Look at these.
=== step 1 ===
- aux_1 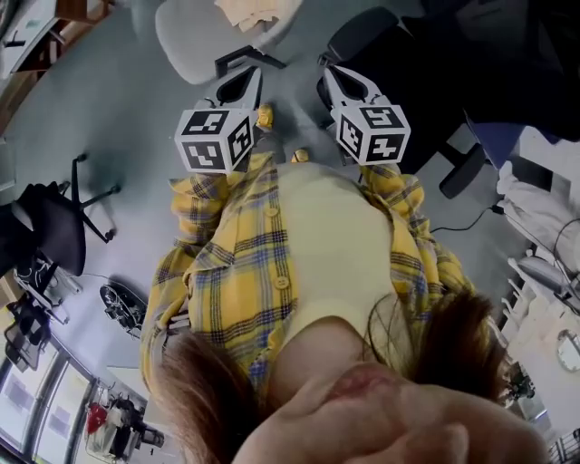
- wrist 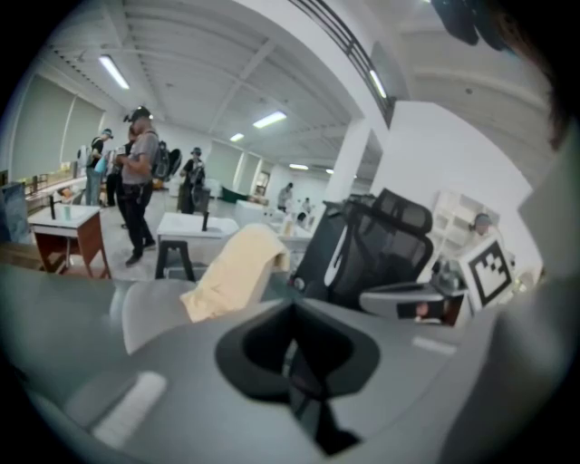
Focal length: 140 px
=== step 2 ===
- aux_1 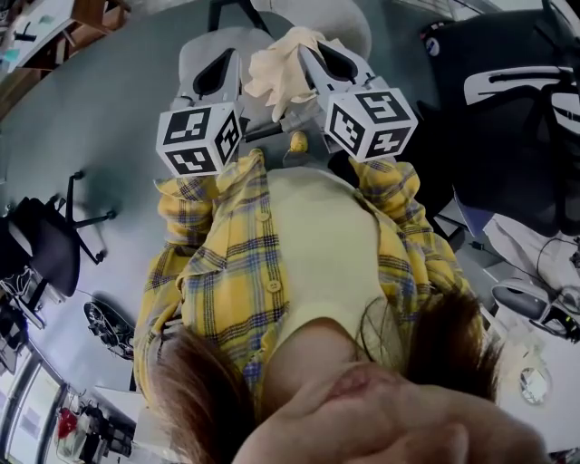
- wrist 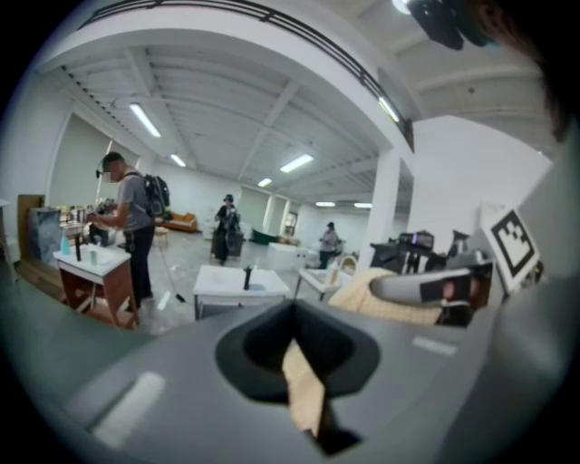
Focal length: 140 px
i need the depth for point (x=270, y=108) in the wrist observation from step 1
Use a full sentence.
The depth at point (x=270, y=108) in the wrist observation from step 1 is 2.27 m.

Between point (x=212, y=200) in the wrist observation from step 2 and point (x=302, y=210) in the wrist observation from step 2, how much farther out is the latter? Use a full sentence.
Taking point (x=212, y=200) in the wrist observation from step 2 as the reference, point (x=302, y=210) in the wrist observation from step 2 is farther away by 1.03 m.

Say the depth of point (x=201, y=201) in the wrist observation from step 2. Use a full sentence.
The range from the camera to point (x=201, y=201) in the wrist observation from step 2 is 4.52 m.

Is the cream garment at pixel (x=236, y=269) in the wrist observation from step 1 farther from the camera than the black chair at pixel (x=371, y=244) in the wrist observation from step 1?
No

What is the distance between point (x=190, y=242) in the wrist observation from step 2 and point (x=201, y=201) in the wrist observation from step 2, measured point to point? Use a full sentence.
The estimated distance from point (x=201, y=201) in the wrist observation from step 2 to point (x=190, y=242) in the wrist observation from step 2 is 1.77 m.

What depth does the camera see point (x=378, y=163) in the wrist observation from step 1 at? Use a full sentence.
In camera coordinates, point (x=378, y=163) in the wrist observation from step 1 has a depth of 2.91 m.

